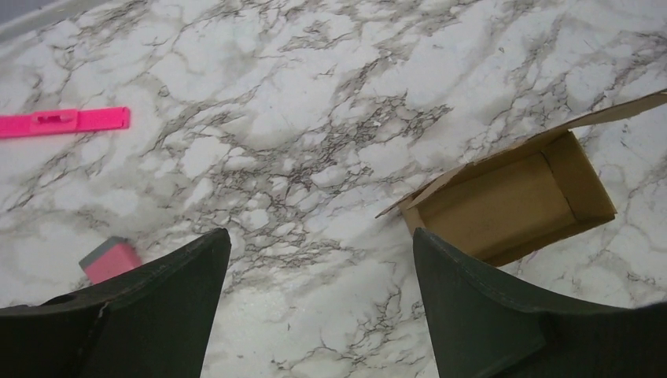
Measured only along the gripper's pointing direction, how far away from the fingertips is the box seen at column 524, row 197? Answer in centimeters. 15.4 cm
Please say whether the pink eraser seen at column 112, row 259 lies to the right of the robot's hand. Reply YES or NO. NO
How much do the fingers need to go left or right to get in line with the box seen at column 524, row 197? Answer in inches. Right 8.5 in
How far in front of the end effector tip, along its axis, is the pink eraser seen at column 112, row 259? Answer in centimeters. 8.7 cm
